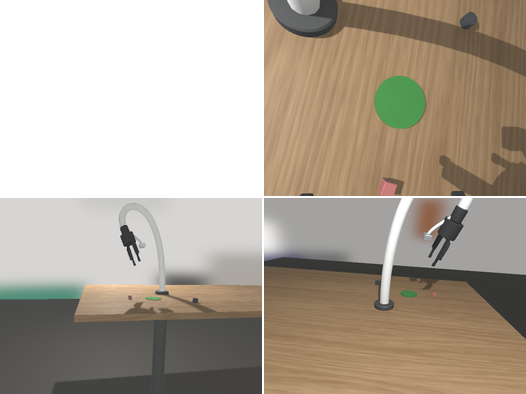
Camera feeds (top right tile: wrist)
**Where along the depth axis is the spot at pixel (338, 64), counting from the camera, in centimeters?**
29.0 centimeters

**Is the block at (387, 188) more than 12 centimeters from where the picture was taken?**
Yep

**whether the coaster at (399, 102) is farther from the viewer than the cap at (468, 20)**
Nope

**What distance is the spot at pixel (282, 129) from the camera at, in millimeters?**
256 millimeters

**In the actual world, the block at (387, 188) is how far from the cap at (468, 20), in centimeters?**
34.8 centimeters

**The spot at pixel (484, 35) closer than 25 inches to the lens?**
Yep

